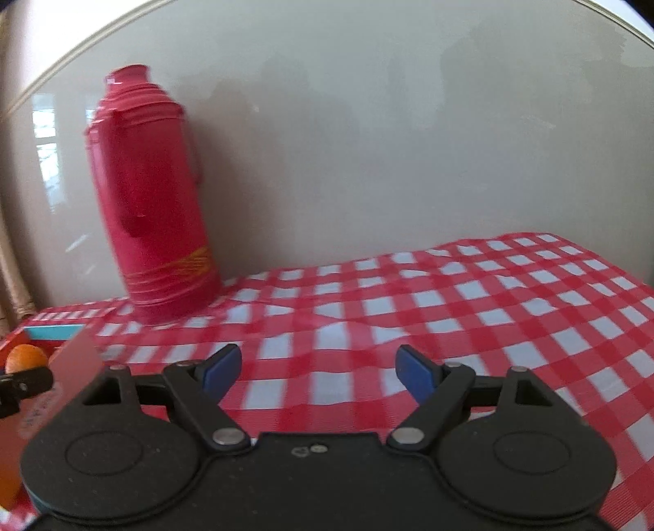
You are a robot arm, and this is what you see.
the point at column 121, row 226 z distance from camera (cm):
30.6
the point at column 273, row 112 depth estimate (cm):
41.9
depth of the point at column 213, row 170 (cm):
45.4
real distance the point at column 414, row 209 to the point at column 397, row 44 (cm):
27.9
